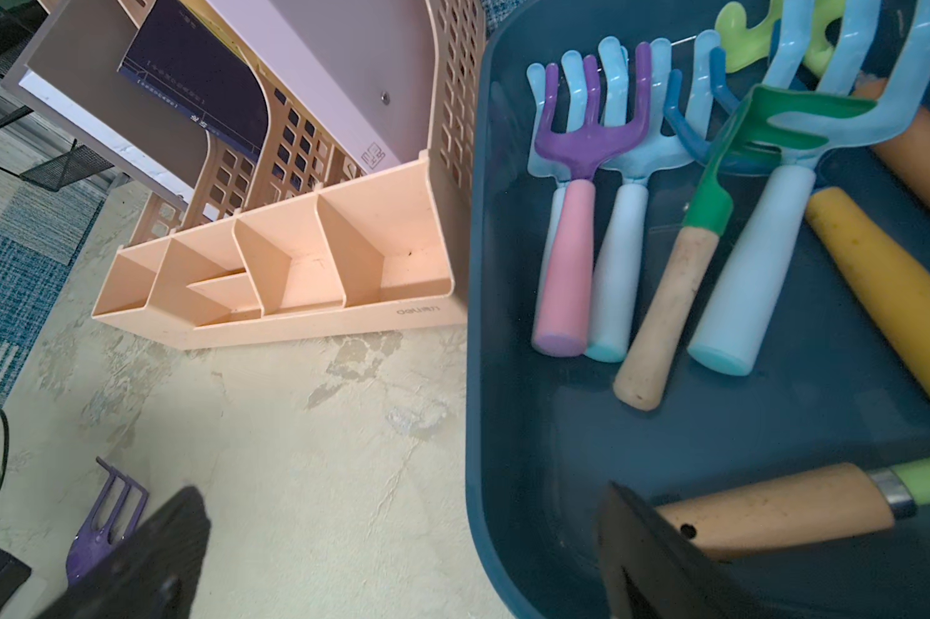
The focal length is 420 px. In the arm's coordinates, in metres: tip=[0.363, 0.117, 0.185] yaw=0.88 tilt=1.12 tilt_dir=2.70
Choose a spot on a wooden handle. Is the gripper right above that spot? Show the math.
Wooden handle: pixel (828, 503)
Where the gripper would land: (527, 555)
Offset right in the picture ≈ 0.114 m
Offset up in the picture ≈ 0.015 m
Picture right, in the arm's axes = (cos(yaw), sin(yaw)) = (cos(0.88), sin(0.88)) = (0.637, 0.771)
Picture up, in the arm's axes = (-sin(yaw), cos(yaw)) = (-0.771, 0.637)
Move = offset right × picture right + offset up × picture up = 0.114 × (0.637, 0.771) + 0.015 × (-0.771, 0.637) = (0.061, 0.097) m
Target = tip + move = (0.363, 0.117) + (0.061, 0.097) = (0.424, 0.214) m
Distance to move = √(0.061² + 0.097²) = 0.115 m
Lined up (within 0.02 m)? 0.115 ≥ 0.02, so no
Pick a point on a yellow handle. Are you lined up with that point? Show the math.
Yellow handle: pixel (879, 277)
Where the gripper would land: (527, 555)
Offset right in the picture ≈ 0.164 m
Offset up in the picture ≈ 0.095 m
Picture right, in the arm's axes = (cos(yaw), sin(yaw)) = (cos(0.88), sin(0.88)) = (0.637, 0.771)
Picture up, in the arm's axes = (-sin(yaw), cos(yaw)) = (-0.771, 0.637)
Move = offset right × picture right + offset up × picture up = 0.164 × (0.637, 0.771) + 0.095 × (-0.771, 0.637) = (0.031, 0.187) m
Target = tip + move = (0.363, 0.117) + (0.031, 0.187) = (0.394, 0.304) m
Distance to move = √(0.031² + 0.187²) = 0.190 m
Lined up (within 0.02 m)? 0.190 ≥ 0.02, so no
